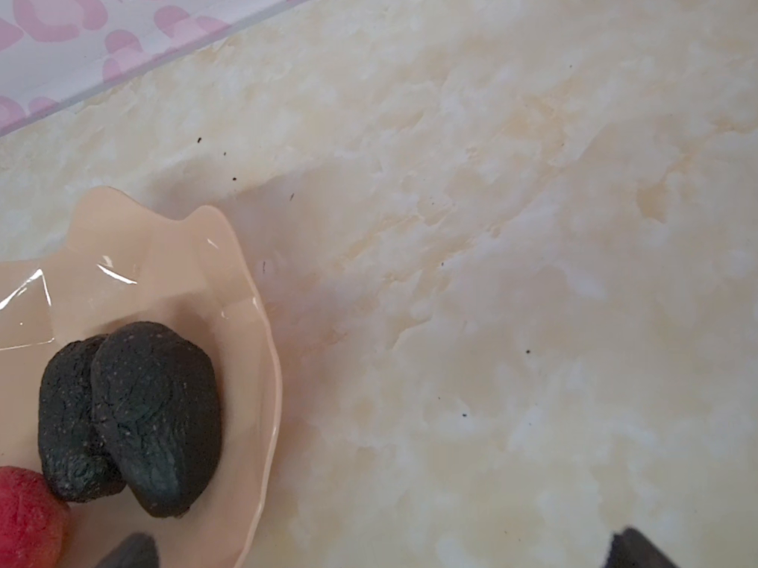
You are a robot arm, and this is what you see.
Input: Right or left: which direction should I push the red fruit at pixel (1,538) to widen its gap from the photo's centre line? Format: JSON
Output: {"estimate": "left"}
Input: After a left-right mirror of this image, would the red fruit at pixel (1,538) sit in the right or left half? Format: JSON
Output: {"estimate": "right"}
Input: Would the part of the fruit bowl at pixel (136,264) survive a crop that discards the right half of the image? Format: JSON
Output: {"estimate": "yes"}
